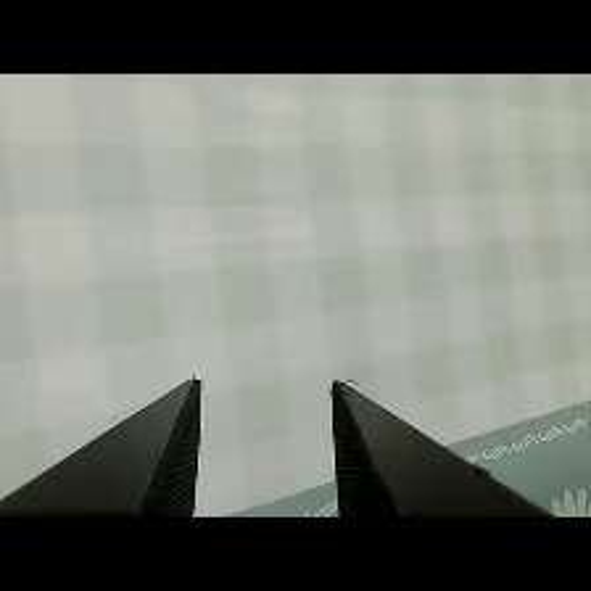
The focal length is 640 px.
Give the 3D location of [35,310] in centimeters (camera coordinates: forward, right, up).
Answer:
(35.2, -13.3, -0.2)

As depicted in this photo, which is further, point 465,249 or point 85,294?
point 465,249

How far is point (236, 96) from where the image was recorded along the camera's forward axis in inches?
16.56

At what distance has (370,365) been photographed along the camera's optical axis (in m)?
0.463

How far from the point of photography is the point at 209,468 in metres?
0.397

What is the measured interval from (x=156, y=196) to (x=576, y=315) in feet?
1.333

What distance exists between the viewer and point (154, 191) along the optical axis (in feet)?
1.279

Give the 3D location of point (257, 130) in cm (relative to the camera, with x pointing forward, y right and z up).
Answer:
(42.7, -1.2, 11.8)

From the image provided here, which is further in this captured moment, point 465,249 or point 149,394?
point 465,249

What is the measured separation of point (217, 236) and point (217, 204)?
2.1 cm

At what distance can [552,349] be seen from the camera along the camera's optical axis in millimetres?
563

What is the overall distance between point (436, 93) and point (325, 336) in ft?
0.738

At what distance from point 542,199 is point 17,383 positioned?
0.462 m

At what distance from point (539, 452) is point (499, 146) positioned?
26.6cm

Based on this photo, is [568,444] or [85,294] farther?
[568,444]

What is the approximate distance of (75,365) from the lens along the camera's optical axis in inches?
14.19

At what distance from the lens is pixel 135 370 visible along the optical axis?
37.8 cm

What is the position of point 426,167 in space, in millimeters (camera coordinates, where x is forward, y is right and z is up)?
(502, 119, 110)

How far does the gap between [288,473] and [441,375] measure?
15.3cm

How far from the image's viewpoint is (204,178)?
407mm

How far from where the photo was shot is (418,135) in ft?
1.638
